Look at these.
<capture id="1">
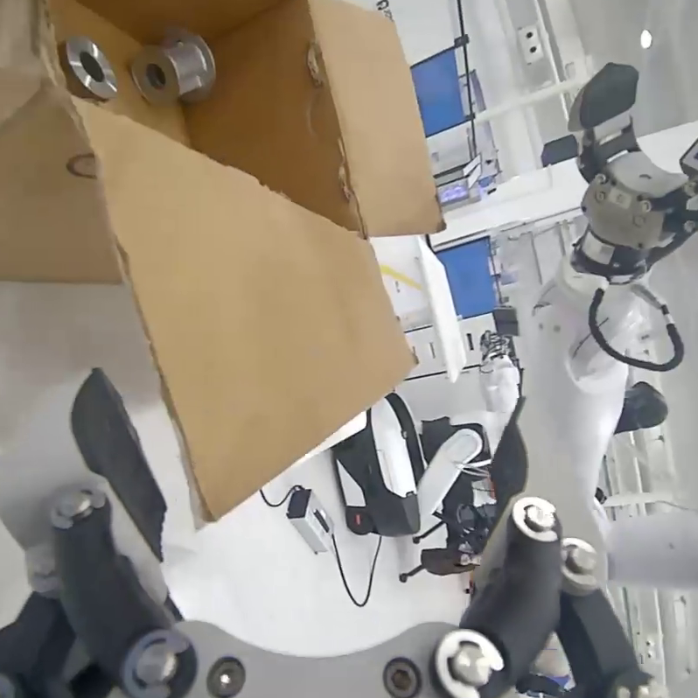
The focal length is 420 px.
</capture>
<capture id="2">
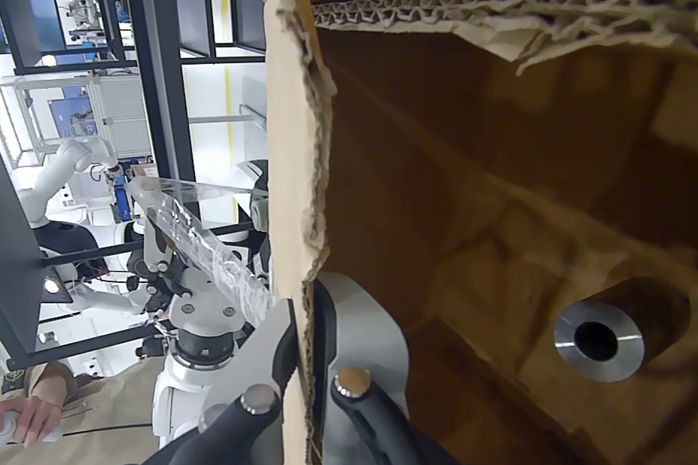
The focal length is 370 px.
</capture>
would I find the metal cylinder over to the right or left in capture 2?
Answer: Right.
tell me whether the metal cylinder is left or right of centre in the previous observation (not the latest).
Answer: Left.
